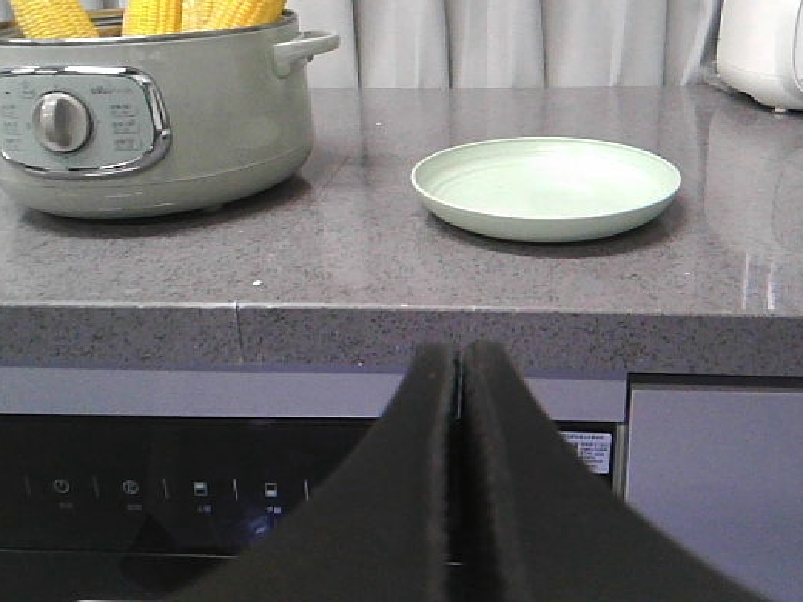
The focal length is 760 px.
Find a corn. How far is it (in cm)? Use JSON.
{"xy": [47, 5], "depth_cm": 60.0}
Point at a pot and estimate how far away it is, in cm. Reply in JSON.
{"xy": [114, 125], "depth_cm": 50.4}
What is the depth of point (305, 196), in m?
0.61
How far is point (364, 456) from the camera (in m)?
0.08
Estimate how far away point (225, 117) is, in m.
0.54
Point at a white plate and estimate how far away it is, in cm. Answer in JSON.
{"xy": [535, 190], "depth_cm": 59.0}
